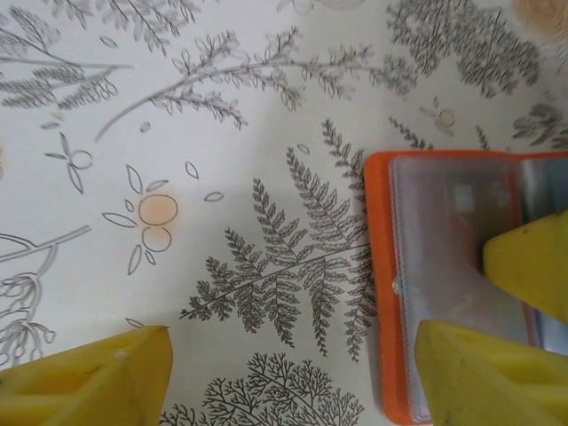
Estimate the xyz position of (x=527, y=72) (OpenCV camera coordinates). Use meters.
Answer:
(0.116, -0.068, 0.165)

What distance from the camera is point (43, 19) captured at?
119 millimetres

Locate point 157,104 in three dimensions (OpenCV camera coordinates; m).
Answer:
(-0.047, -0.039, 0.124)

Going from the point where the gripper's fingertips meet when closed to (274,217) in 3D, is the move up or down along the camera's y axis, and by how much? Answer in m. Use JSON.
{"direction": "up", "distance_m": 0.033}

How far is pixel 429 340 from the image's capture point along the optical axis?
0.279ft

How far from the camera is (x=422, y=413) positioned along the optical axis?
12.4 centimetres

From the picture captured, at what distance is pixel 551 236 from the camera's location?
10.0 centimetres

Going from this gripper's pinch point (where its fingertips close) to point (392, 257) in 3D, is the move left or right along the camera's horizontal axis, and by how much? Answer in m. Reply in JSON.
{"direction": "right", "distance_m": 0.037}

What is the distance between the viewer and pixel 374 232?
130mm

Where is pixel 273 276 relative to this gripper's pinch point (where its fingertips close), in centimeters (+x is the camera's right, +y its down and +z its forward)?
(-0.7, -1.2, 3.2)

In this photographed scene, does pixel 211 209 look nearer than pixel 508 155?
Yes

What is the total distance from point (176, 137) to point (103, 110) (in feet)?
0.09

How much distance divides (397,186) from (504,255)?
43 mm

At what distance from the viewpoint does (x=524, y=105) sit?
16.2 centimetres

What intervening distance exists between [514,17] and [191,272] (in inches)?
7.55

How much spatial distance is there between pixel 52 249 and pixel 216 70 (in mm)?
85

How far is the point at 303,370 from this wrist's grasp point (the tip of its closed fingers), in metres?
0.04

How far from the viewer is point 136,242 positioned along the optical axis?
0.12 meters

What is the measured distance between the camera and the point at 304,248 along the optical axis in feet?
0.43

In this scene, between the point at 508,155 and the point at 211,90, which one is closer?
the point at 211,90

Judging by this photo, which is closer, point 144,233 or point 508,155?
point 144,233

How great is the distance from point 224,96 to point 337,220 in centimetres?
6.4

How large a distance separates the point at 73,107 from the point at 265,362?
111mm

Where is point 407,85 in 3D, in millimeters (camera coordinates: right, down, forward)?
(52, -55, 149)

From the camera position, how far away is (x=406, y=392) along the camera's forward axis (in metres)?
0.12
